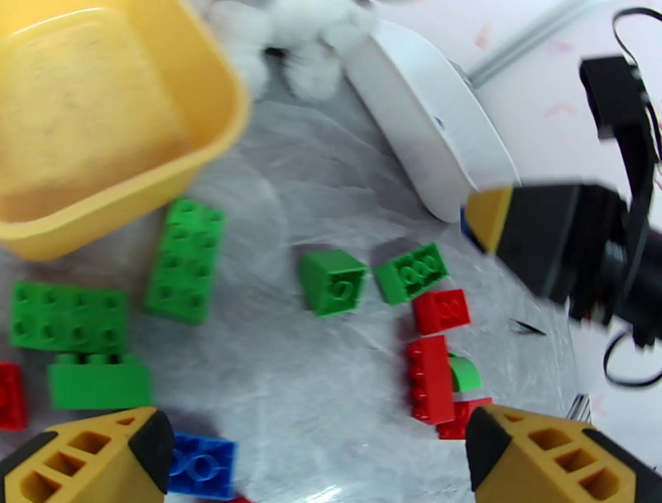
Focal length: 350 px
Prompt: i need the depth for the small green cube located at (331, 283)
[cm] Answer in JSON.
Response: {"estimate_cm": 21.4}

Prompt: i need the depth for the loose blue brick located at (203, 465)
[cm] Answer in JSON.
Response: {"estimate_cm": 13.6}

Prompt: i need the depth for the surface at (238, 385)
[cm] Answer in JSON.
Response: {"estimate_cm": 17.9}

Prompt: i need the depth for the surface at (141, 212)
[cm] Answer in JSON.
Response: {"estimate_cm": 16.7}

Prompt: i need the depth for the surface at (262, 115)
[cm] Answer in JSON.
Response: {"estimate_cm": 25.5}

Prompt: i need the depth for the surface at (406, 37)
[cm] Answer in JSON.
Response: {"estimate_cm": 35.8}

